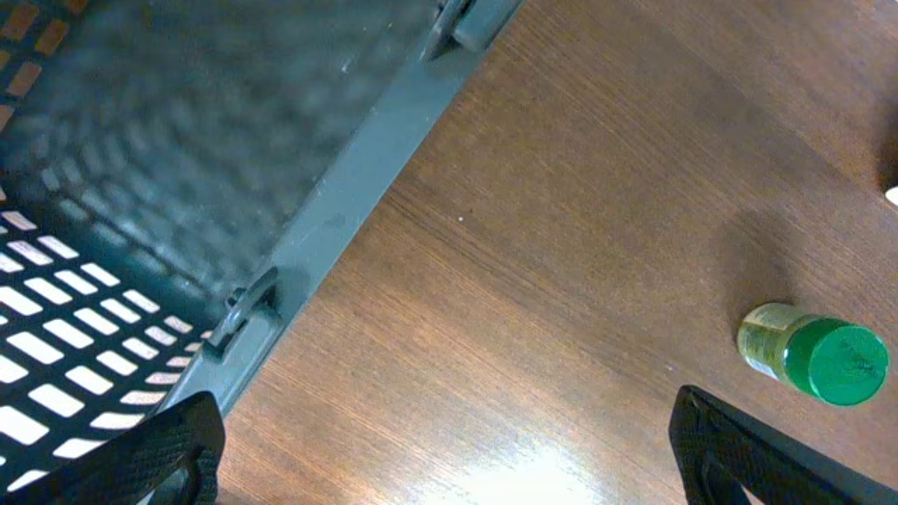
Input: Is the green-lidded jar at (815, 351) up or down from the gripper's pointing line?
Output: Down
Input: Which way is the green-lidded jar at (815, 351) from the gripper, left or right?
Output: Right
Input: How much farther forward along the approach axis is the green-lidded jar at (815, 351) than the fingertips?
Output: About 8.3 in
